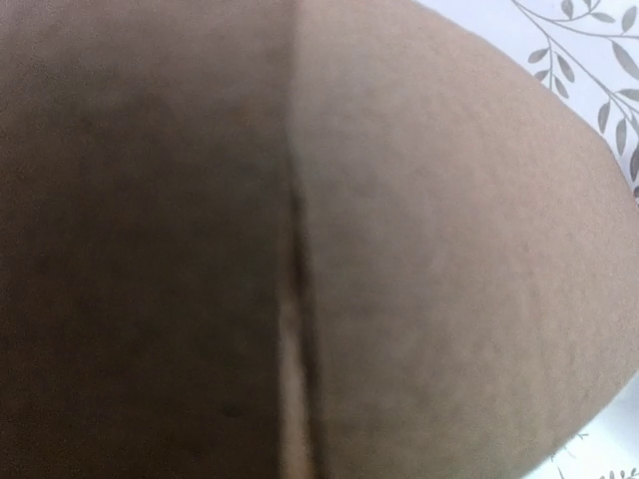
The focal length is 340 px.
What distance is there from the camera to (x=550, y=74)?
0.253 feet

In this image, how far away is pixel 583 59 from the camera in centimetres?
6.7

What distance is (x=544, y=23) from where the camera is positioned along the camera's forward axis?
0.241ft
